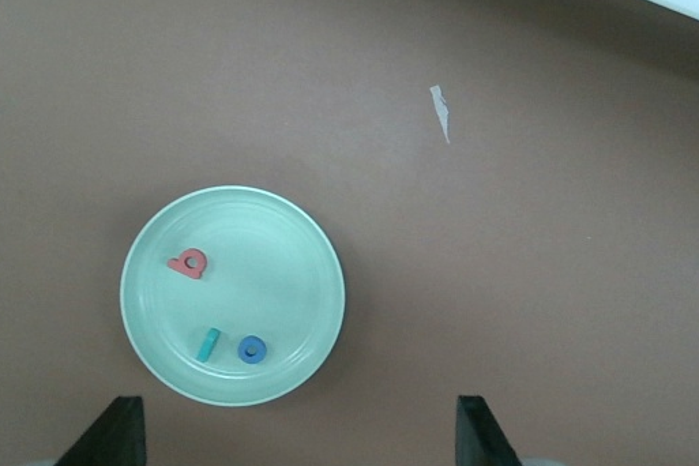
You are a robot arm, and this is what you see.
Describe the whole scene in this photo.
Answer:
A pale green plate holding three small items, one red, one teal and one blue, sits on a plain brown surface. A torn white scrap lies on the surface above and to the right of the plate. Two dark gripper fingers show at the bottom edge.
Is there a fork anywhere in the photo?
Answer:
No, there is no fork in view.
how far do I still have to push forward to be even with the plate at pixel (265, 270)
Use inches.
Answer:
about 12.7 in
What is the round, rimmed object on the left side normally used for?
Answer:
Serving or holding food.
